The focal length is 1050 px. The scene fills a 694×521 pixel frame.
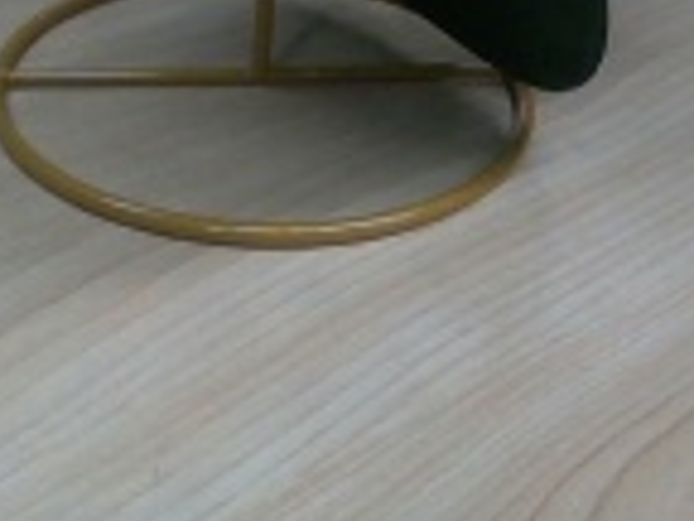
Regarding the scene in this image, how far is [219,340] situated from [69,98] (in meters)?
0.108

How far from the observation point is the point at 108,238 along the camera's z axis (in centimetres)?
24.9

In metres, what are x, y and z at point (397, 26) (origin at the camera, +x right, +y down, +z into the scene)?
(0.017, -0.079, 0.349)

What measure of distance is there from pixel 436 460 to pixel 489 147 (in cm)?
11.5

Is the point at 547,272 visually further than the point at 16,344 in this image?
Yes

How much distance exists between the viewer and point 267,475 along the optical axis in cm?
19.8

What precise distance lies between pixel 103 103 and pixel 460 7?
0.105 meters

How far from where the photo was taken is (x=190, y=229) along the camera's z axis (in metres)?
0.250

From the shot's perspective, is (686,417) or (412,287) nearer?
(686,417)

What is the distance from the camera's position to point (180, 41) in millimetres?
329

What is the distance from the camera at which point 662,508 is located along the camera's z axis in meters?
0.199

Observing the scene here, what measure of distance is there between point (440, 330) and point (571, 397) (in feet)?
0.103

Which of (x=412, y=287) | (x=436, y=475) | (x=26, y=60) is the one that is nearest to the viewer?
(x=436, y=475)

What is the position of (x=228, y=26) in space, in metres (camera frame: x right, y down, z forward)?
(-0.039, -0.077, 0.340)

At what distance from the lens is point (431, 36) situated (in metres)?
0.344

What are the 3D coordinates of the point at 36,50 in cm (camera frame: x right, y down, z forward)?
(-9.6, -6.5, 31.6)

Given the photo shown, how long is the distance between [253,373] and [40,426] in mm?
44

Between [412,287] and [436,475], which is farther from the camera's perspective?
[412,287]

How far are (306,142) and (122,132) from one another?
1.99 inches

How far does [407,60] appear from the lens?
331 mm

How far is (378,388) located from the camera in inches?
8.55

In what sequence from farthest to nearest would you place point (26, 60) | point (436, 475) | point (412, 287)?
point (26, 60), point (412, 287), point (436, 475)

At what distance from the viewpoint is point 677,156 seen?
29.8cm
